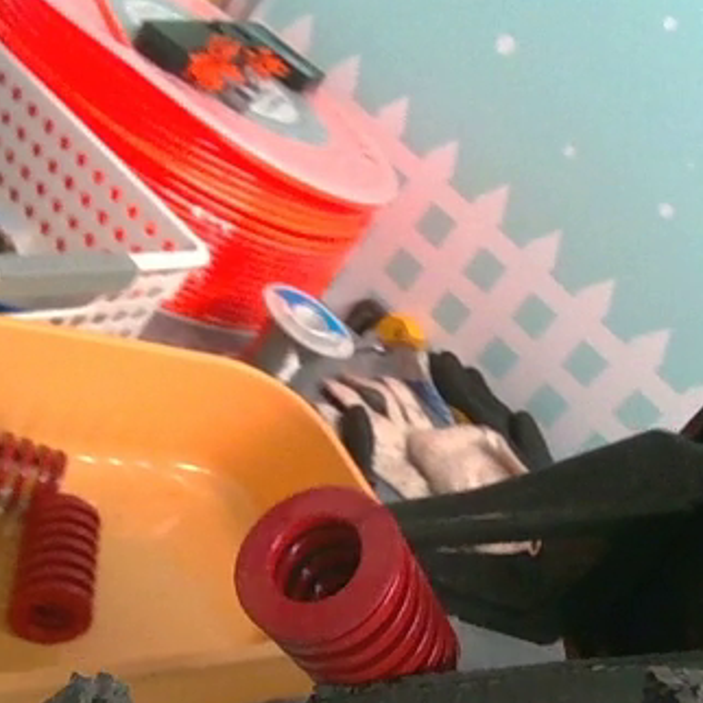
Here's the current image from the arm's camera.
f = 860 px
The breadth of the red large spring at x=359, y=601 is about 2.6 cm.
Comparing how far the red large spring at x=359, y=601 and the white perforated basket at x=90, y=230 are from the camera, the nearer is the red large spring.
